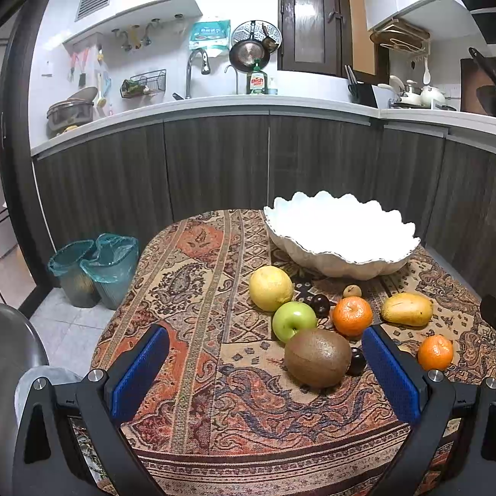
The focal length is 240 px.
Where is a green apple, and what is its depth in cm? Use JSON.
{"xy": [292, 317], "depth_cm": 23.4}
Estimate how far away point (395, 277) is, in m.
0.355
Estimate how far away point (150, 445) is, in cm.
13.6
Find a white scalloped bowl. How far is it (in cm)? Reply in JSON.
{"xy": [343, 236], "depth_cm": 46.2}
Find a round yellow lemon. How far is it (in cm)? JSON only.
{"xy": [271, 288], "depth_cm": 26.9}
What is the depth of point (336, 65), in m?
1.027
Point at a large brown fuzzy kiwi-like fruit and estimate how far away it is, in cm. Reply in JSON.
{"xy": [318, 355], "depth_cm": 18.3}
